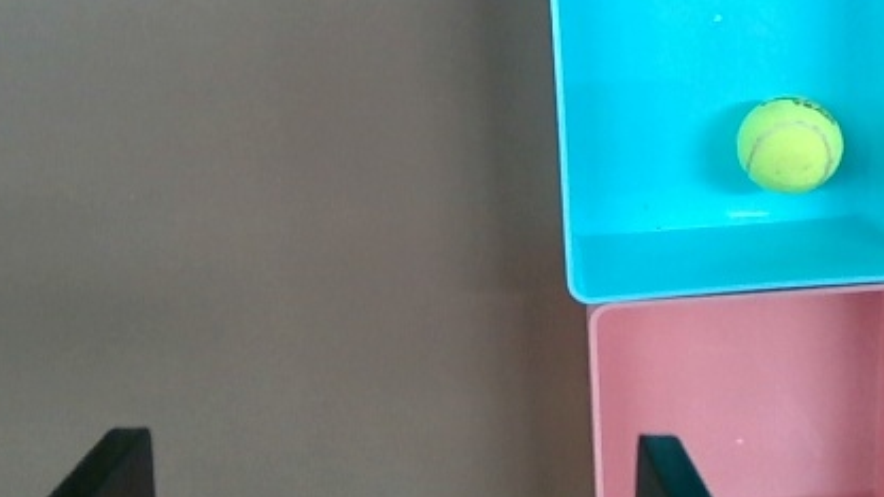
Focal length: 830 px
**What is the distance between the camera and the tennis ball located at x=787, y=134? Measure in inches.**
20.8 in.

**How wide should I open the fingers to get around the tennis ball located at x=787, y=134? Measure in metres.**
0.064 m.

